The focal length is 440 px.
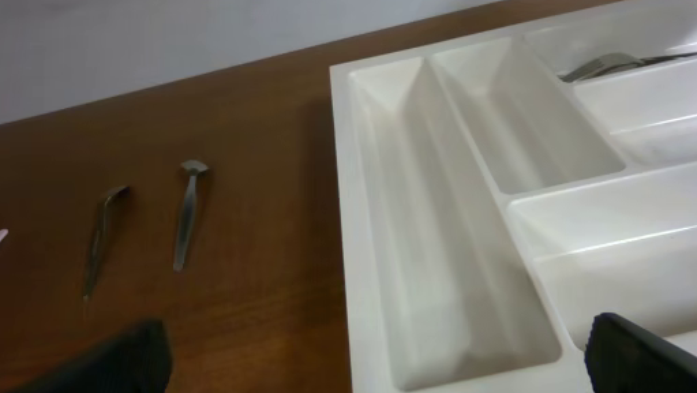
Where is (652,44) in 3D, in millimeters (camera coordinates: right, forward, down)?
(295, 401, -148)

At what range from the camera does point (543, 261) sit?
10.90 inches

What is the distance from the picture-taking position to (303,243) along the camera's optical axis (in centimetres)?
33.1

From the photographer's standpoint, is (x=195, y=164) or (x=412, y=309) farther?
(x=195, y=164)

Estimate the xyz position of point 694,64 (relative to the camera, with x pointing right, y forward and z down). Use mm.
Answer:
(259, 307, -99)

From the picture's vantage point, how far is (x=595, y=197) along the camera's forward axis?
0.253 m

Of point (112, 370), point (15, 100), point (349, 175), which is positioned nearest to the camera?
point (112, 370)

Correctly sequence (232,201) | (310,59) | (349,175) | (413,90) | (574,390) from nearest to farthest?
(574,390) → (349,175) → (232,201) → (413,90) → (310,59)

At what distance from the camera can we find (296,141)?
0.435 m

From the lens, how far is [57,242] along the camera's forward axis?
1.326 ft

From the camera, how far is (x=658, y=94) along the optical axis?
32.2 cm

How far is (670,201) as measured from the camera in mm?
254

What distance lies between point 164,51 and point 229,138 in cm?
22.8

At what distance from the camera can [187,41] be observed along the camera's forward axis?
0.599 meters

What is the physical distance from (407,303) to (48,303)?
10.67 inches

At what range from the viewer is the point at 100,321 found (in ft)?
1.064

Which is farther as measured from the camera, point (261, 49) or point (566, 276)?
point (261, 49)

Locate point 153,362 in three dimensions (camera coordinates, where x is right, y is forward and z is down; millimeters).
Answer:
(-39, 93, 33)

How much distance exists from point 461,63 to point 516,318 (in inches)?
9.99

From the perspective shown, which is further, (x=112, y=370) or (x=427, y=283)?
(x=427, y=283)

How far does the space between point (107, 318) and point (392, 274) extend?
203mm

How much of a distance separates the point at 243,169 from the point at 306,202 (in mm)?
90

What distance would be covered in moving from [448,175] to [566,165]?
0.090 m
